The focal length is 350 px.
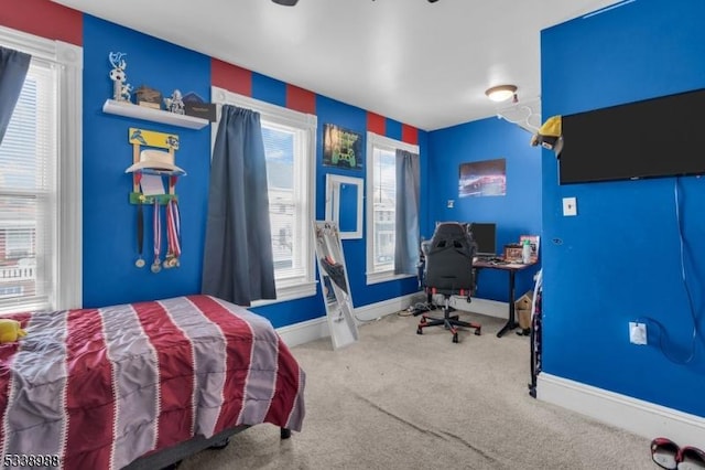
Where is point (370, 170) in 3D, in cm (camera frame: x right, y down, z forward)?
(22, -79, 430)

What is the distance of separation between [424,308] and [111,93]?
3.96 meters

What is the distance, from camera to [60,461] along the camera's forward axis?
4.07ft

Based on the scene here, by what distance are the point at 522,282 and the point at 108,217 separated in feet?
13.9

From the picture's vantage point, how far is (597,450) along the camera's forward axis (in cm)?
184

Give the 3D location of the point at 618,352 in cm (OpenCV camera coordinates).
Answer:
(159, 70, 210)

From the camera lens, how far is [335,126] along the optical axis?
151 inches

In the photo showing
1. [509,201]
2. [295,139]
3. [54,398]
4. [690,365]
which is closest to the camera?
[54,398]

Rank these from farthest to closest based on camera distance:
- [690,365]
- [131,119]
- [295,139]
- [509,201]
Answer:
[509,201], [295,139], [131,119], [690,365]

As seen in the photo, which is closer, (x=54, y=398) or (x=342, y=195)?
(x=54, y=398)

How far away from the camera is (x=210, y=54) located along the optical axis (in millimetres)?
2832

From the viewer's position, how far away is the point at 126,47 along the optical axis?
2.44 metres

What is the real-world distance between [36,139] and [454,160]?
4348 millimetres

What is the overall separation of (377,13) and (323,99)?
1544mm

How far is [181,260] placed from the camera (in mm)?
2734

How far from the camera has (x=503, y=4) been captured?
2.16m

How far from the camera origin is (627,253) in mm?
2068

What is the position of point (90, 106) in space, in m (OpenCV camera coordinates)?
(-1.72, -0.85, 2.31)

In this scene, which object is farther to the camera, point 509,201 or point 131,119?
point 509,201

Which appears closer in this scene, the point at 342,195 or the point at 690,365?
the point at 690,365

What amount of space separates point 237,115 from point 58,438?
2447 mm

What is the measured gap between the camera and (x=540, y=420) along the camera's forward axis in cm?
212

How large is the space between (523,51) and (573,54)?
0.60m
